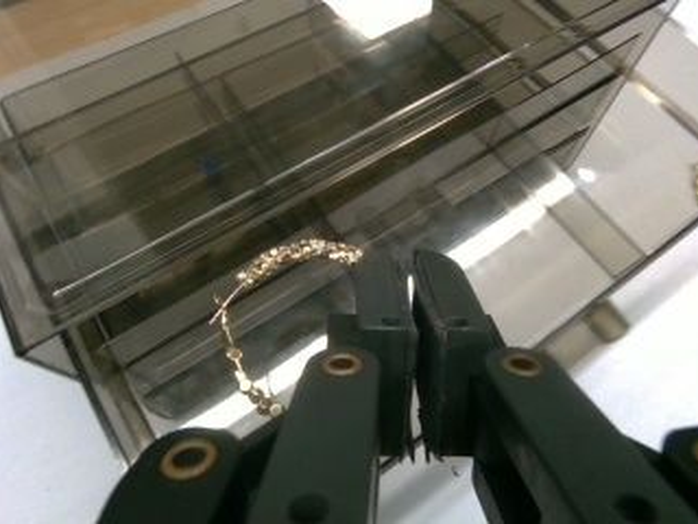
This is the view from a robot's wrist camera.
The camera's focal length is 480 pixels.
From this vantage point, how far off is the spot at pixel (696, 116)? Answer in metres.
0.175 metres
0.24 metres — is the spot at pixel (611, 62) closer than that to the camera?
Yes
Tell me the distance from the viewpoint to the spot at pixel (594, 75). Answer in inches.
7.3 inches
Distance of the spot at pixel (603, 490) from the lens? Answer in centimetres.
4.9 centimetres
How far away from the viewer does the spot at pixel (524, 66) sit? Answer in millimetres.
147 millimetres
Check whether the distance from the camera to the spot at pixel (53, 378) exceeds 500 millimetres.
No
